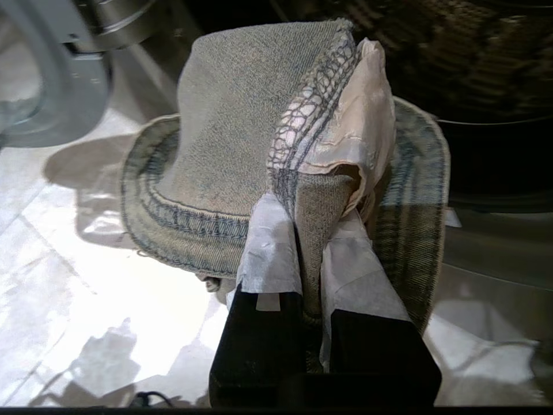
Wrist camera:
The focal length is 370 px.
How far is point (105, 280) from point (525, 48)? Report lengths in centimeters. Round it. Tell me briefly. Close to 91cm.
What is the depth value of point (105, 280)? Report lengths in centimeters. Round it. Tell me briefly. Around 84cm.
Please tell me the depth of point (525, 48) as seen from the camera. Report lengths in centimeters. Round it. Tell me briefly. Approximately 55cm.
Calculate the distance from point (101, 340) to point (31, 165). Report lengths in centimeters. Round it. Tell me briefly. Roughly 54cm in a straight line.
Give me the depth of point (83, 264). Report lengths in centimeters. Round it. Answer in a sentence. It's about 87cm away.
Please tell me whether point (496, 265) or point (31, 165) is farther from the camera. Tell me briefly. Looks like point (31, 165).
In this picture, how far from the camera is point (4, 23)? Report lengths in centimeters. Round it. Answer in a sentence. That's 36cm.
